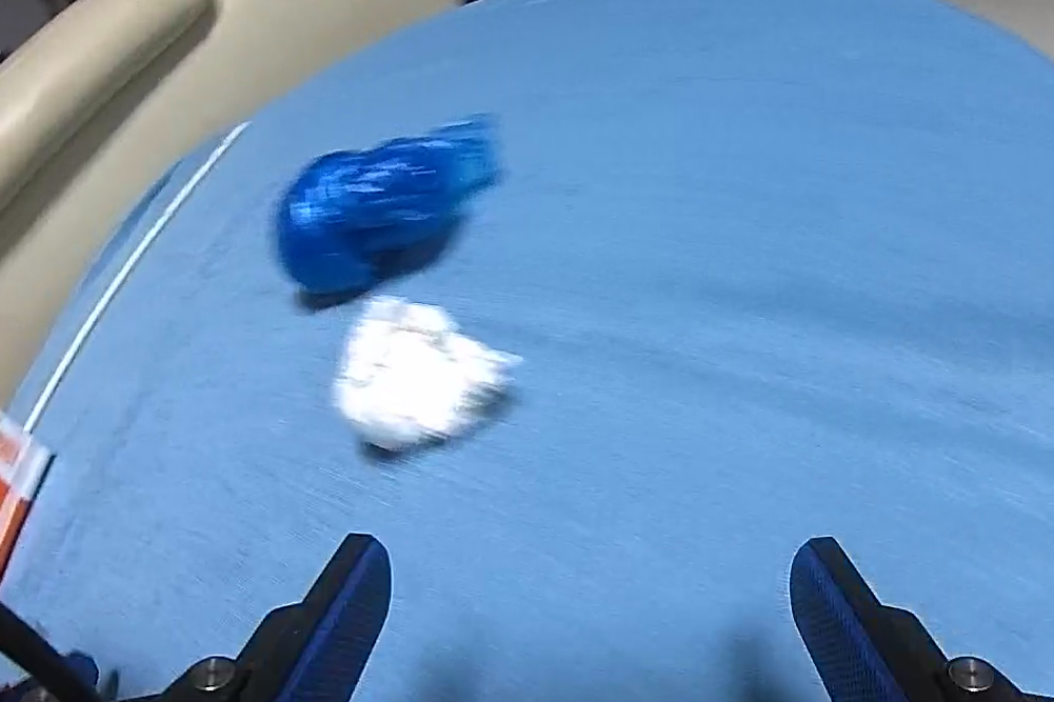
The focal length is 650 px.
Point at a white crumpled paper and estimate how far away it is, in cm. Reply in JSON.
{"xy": [421, 386], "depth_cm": 21.3}
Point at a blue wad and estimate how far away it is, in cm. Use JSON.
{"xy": [379, 220], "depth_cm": 27.9}
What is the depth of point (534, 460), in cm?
22.2
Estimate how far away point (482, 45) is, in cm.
49.9
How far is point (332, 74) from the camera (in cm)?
61.2
